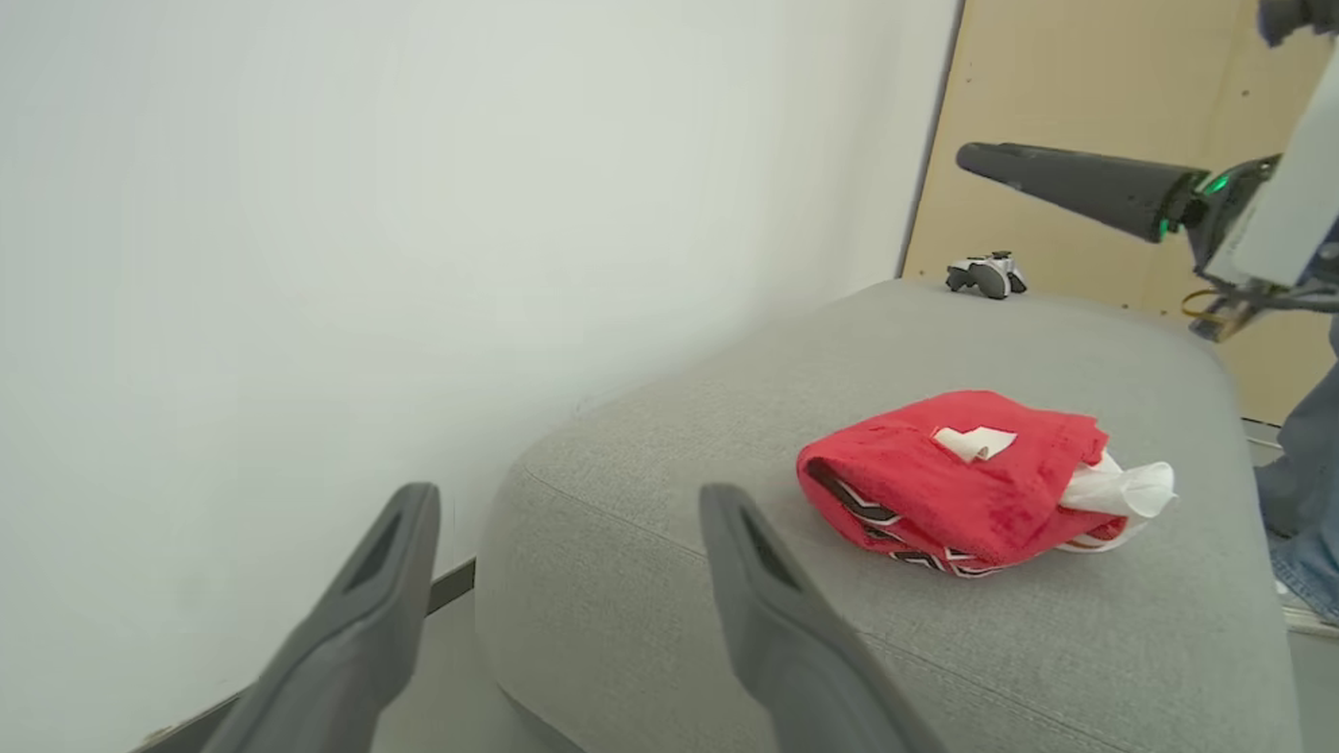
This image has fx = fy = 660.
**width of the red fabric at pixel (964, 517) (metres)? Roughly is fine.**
approximately 0.17 m

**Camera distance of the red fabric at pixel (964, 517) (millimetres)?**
approximately 378 mm

